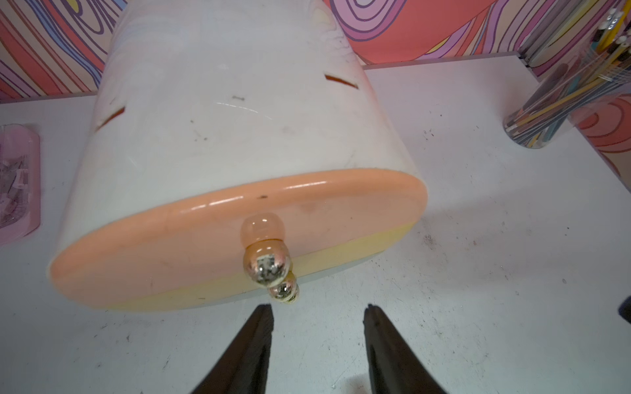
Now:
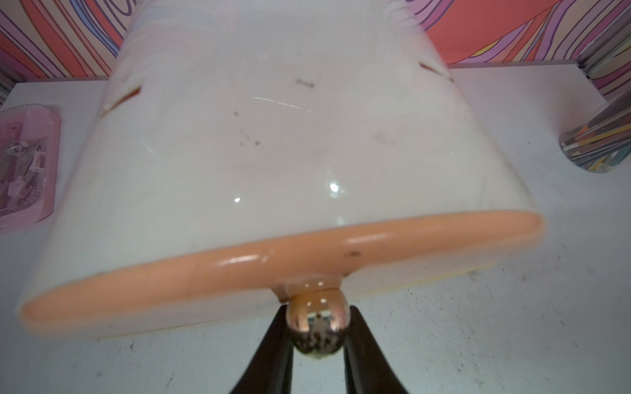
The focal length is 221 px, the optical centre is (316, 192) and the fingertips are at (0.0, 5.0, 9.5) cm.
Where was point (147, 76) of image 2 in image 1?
[127, 99]
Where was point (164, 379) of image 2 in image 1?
[161, 362]
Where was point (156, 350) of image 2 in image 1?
[151, 338]
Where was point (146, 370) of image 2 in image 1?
[143, 357]
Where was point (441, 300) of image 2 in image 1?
[405, 269]
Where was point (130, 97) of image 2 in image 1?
[117, 115]
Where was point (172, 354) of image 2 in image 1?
[166, 340]
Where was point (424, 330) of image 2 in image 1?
[391, 296]
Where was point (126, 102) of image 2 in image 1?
[114, 119]
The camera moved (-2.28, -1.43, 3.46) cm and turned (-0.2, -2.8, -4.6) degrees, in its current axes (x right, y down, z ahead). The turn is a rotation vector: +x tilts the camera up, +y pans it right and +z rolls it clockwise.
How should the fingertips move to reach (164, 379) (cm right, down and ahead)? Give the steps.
Match in image 1: (161, 362)
Lens distortion: small
Corrected for the turn = (161, 362) rotated by (0.2, 2.8, 4.6) degrees = (165, 343)
Disparity in y = 343 - 379 = -36 px
Pixels from centre = 343 - 192 = 151 px
Depth = (focal length * move down - pixels from centre * move ahead) / disparity = (221 * (-1.43) - 151 * 3.46) / (-36) = (-316.03 - 522.46) / (-36) = -838.49 / (-36) = 23.3 cm
Right of the camera ~ -16.1 cm
Down from the camera ~ 18.5 cm
From the fingertips = (right, down, depth) - fingertips = (-16.1, 18.5, 23.3) - (0.0, 5.0, 9.5) = (-16.1, 13.5, 13.8) cm
Would the fingertips close on that exact spot? no
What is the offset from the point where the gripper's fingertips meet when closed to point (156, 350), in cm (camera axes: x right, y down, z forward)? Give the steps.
Match in image 1: (151, 338)
Lens distortion: small
Corrected for the turn = (151, 338) rotated by (0.2, 2.8, 4.6) degrees = (157, 319)
Disparity in y = 319 - 350 = -31 px
Pixels from centre = 319 - 192 = 127 px
Depth = (focal length * move down - pixels from centre * move ahead) / disparity = (221 * (-1.43) - 127 * 3.46) / (-31) = (-316.03 - 439.42) / (-31) = -755.45 / (-31) = 24.4 cm
Right of the camera ~ -17.7 cm
Down from the camera ~ 16.4 cm
From the fingertips = (right, down, depth) - fingertips = (-17.7, 16.4, 24.4) - (0.0, 5.0, 9.5) = (-17.7, 11.4, 14.9) cm
Would the fingertips close on that exact spot? no
